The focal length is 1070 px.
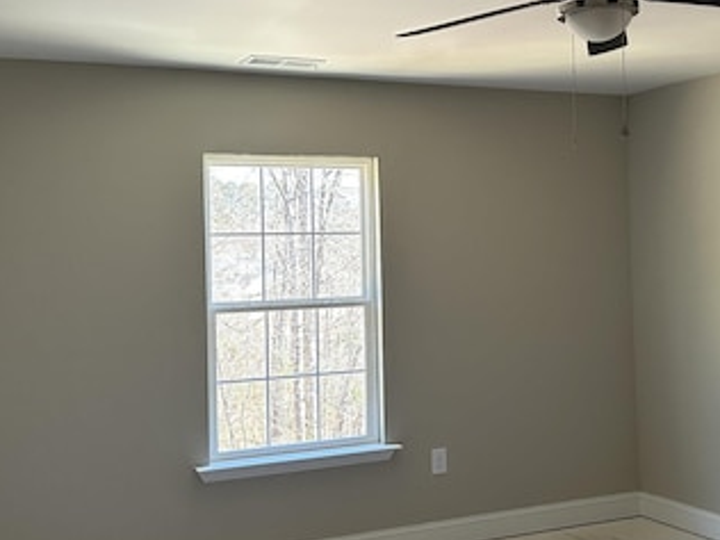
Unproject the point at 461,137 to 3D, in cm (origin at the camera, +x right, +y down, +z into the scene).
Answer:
(50, -65, 527)

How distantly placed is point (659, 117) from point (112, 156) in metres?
2.69

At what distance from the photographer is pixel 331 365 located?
16.8 ft

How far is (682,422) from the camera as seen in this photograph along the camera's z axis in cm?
532

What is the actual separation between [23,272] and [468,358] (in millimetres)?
2086

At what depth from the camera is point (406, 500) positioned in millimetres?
5159

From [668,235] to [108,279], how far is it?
274 centimetres

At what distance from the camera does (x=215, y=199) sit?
16.2ft

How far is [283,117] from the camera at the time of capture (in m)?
4.94

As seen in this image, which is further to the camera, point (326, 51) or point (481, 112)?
point (481, 112)

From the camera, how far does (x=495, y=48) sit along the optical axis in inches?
168

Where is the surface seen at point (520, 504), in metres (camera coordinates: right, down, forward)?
(0.81, 1.19, 5.38)

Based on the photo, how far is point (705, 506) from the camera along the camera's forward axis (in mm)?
5180

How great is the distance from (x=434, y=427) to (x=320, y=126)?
5.06 feet

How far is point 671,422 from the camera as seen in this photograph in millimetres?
5409

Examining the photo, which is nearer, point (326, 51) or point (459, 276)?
point (326, 51)

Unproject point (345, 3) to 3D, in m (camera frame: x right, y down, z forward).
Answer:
(-0.05, -0.87, 3.50)

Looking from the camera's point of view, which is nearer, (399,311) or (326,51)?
(326,51)

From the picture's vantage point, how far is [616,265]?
18.5 ft

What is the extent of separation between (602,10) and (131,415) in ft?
9.34

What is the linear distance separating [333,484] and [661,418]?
1760mm
